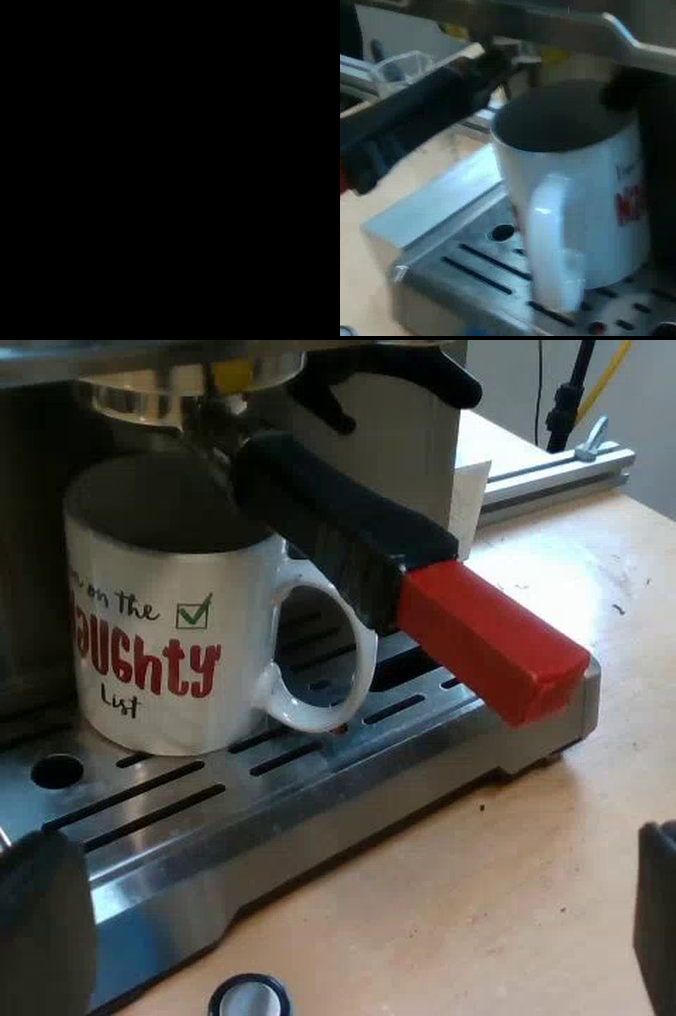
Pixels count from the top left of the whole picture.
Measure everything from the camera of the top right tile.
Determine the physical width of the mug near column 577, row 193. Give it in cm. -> The physical width of the mug near column 577, row 193 comes out to 7.5 cm.
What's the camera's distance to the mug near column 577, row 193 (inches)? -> The range from the camera to the mug near column 577, row 193 is 14.2 in.
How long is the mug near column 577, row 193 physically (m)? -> The physical length of the mug near column 577, row 193 comes to roughly 0.120 m.
